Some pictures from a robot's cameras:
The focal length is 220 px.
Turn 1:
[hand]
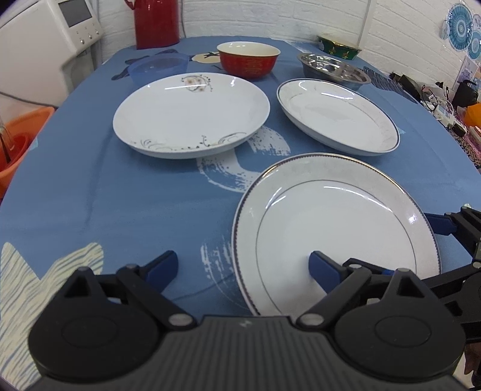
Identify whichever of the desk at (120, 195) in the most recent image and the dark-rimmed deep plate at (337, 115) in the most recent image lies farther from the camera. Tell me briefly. That's the dark-rimmed deep plate.
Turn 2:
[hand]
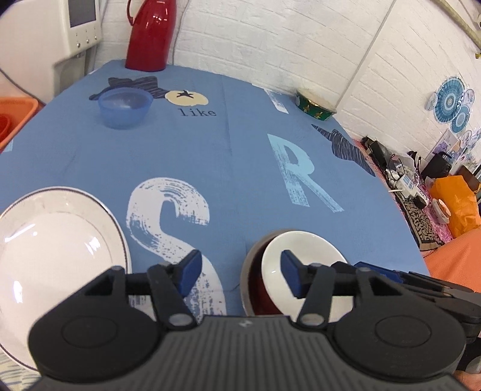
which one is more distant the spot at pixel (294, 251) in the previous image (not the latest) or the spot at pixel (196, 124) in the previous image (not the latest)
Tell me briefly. It would be the spot at pixel (196, 124) in the previous image (not the latest).
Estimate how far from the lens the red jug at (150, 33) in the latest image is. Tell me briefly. Its depth is about 46.3 centimeters.
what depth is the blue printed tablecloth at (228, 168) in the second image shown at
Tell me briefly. About 35.3 centimeters.
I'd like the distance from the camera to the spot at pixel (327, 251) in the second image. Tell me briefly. About 22.0 centimeters from the camera.
